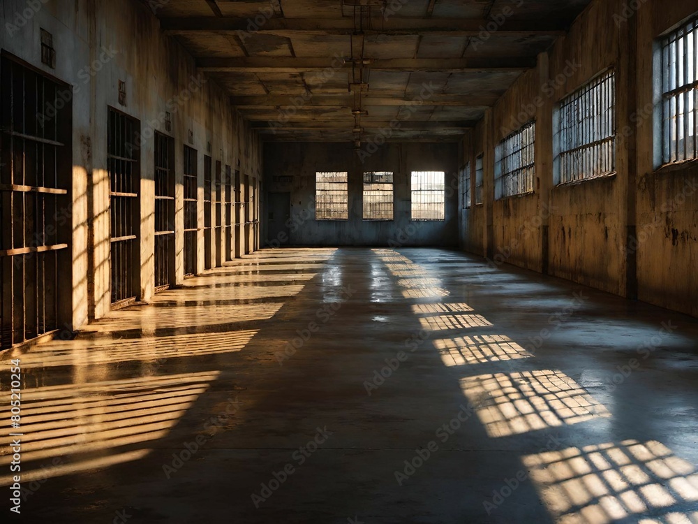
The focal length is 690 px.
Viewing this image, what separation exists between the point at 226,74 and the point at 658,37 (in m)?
12.1

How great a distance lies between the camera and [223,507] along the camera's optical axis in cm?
315

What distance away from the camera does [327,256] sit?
2538cm

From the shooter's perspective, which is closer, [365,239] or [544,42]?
[544,42]

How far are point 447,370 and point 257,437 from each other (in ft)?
7.94

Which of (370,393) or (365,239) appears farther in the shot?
(365,239)

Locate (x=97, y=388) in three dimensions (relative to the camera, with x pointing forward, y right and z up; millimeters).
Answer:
(5512, -2015, -1015)

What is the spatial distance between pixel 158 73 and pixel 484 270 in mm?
9758

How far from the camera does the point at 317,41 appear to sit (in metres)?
15.9

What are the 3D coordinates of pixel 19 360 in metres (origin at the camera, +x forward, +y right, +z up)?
(6.69, -3.20, -0.96)

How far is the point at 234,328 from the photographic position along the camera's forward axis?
8.71 metres

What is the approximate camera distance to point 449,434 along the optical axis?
4.25 metres

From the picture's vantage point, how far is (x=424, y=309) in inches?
414

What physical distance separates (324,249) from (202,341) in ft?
74.3

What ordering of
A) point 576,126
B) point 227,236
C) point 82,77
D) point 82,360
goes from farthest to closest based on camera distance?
1. point 227,236
2. point 576,126
3. point 82,77
4. point 82,360

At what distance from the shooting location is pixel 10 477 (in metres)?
3.54

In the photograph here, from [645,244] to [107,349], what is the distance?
8287mm

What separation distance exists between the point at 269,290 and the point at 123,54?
16.3 feet

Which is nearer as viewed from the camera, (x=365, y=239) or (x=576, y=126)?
(x=576, y=126)

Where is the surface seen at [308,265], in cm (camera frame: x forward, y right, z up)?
(2048, -119, -9)

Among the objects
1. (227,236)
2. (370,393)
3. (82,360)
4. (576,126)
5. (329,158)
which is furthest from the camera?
(329,158)

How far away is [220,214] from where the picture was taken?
69.7 feet

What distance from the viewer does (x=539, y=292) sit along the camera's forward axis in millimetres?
12750
